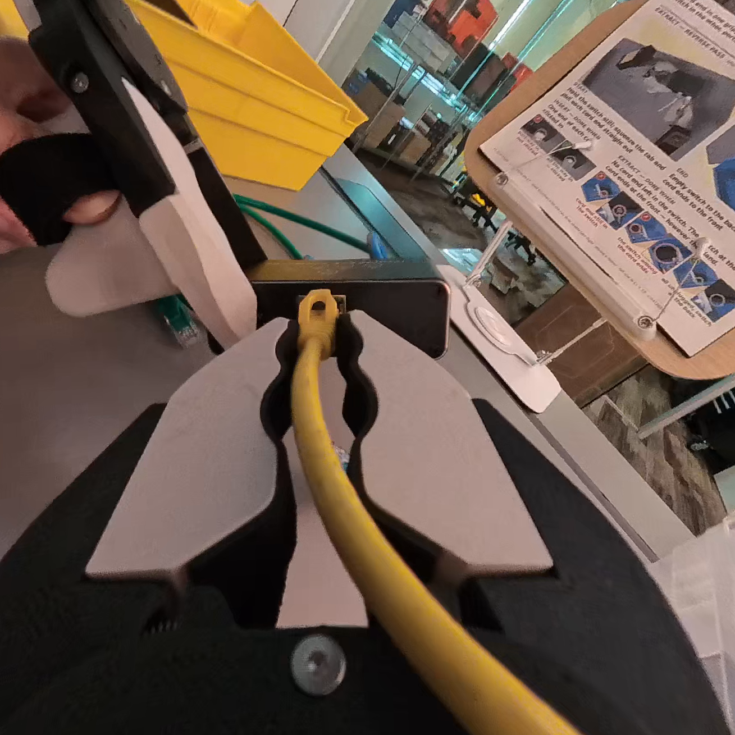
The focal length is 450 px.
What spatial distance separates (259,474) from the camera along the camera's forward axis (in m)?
0.078

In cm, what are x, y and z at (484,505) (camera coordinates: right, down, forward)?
(1.8, 2.2, 7.6)

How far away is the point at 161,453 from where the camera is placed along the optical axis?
80 mm

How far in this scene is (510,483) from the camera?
0.264ft

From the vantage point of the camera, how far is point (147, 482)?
0.075 meters

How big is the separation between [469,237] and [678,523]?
14.693ft

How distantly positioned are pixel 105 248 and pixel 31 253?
0.115 metres

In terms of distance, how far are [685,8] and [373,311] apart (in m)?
0.518

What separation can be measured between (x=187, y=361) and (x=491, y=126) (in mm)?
424

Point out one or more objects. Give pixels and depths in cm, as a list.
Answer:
- yellow bin [252,84]: 32.4 cm
- switch [398,300]: 15.7 cm
- loose green plug [179,323]: 22.8 cm
- instruction board [690,137]: 44.0 cm

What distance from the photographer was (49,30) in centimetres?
11.1

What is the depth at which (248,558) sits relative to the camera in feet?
0.227

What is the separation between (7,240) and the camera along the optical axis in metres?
0.163

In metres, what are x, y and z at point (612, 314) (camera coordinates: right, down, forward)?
(0.227, -0.050, 0.448)

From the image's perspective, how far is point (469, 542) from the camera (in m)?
0.070
